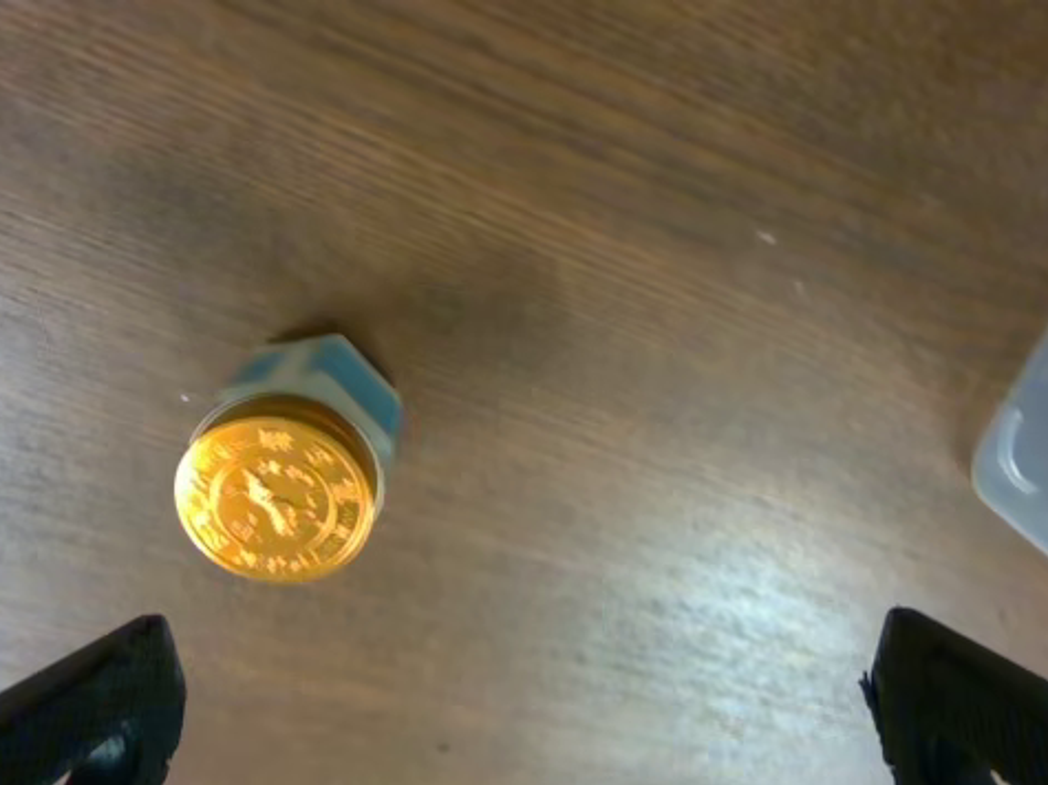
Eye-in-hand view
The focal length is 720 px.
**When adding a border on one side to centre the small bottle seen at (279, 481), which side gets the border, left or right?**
left

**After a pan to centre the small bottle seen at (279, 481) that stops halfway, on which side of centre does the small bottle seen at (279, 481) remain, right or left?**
left

